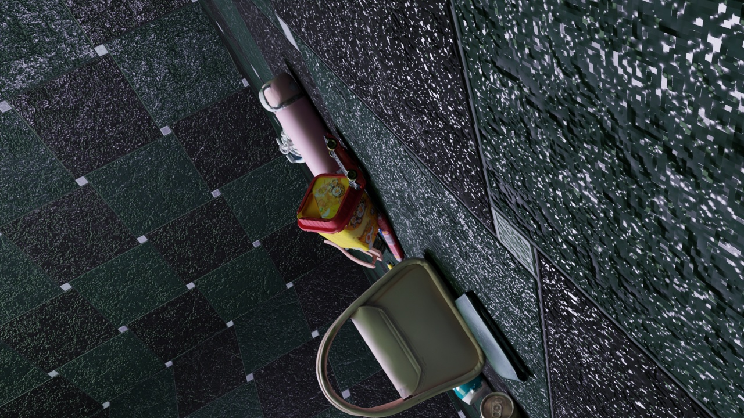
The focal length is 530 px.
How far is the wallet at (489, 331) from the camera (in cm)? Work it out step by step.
Edge pixels: (459, 296), (519, 381)
Actual size parallel to the image plane ≈ 13.0 cm
Apparent size = √((519 − 459)² + (381 − 296)²) = 104 px
Depth = focal length × actual size ÷ apparent size = 530 × 13.0 ÷ 104 = 66.2 cm
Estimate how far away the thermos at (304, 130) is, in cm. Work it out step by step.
Edge pixels: (277, 75), (318, 175)
Actual size parallel to the image plane ≈ 19.5 cm
Apparent size = √((318 − 277)² + (175 − 75)²) = 108 px
Depth = focal length × actual size ÷ apparent size = 530 × 19.5 ÷ 108 = 95.7 cm
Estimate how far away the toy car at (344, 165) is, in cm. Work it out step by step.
Edge pixels: (326, 134), (362, 189)
Actual size parallel to the image plane ≈ 10.6 cm
Apparent size = √((362 − 326)² + (189 − 134)²) = 66 px
Depth = focal length × actual size ÷ apparent size = 530 × 10.6 ÷ 66 = 85.1 cm
